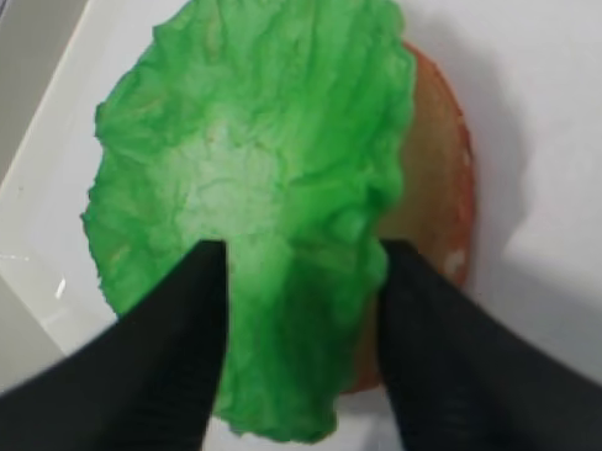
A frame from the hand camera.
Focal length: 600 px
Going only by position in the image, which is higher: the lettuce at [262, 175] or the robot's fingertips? the lettuce at [262, 175]
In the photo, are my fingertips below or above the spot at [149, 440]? above
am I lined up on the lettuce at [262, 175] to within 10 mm nope
